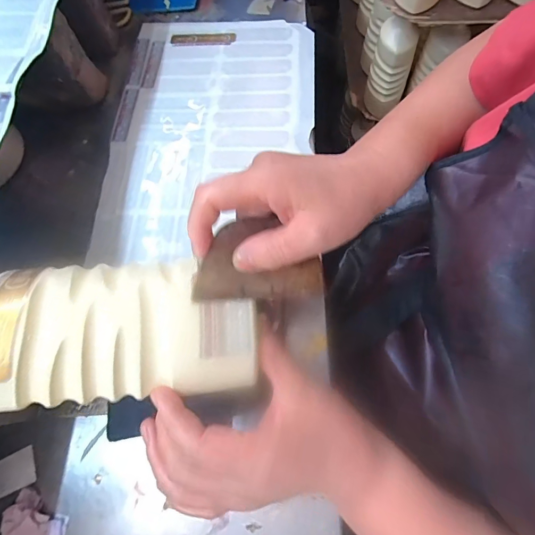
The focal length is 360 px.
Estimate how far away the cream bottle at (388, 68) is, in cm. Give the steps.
Edges: (404, 19), (375, 120)
Actual span ~ 20.1 cm
Apparent span = sqrt((404 - 375)**2 + (120 - 19)**2) = 105 px
Distance = focal length * actual span / apparent span = 360 * 20.1 / 105 = 68.9 cm
